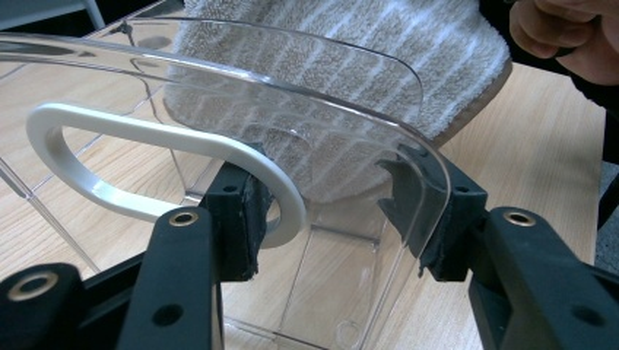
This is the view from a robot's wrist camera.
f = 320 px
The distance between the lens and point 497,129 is 30.0 cm.
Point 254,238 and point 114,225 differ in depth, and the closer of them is point 254,238.
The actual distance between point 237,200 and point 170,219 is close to 1.6 cm.
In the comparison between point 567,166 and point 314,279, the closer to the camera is point 314,279.
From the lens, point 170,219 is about 7.2 cm away.
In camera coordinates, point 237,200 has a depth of 7.7 cm.
